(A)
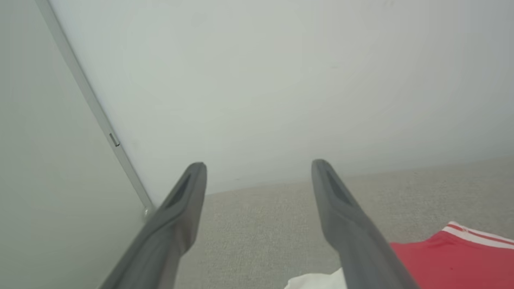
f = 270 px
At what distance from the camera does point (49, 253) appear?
Approximately 0.506 m.

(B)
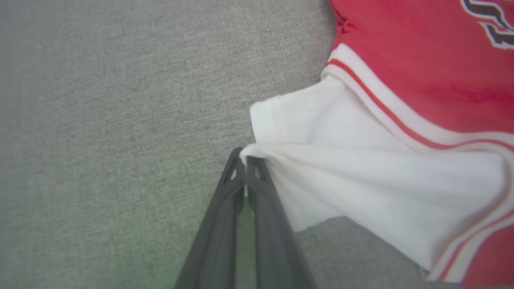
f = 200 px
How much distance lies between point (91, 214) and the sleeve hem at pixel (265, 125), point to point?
Best guess: 0.106 m.

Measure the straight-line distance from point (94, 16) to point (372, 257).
Around 0.243 m.

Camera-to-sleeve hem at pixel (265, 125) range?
The depth is 0.106 m.

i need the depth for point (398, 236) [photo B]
Around 0.091 m.

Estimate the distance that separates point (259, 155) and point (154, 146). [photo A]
They're about 0.276 m apart.

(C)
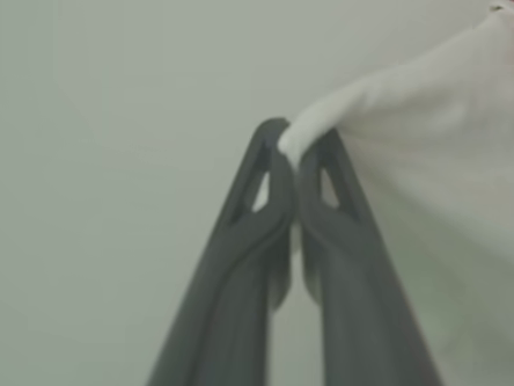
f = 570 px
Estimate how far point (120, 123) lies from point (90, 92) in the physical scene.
Best guess: 0.021 m.

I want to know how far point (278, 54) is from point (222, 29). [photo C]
I'd say 0.031 m.

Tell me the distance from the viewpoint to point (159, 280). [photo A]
Depth: 0.067 m.

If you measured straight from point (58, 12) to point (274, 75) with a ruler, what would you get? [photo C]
0.109 m

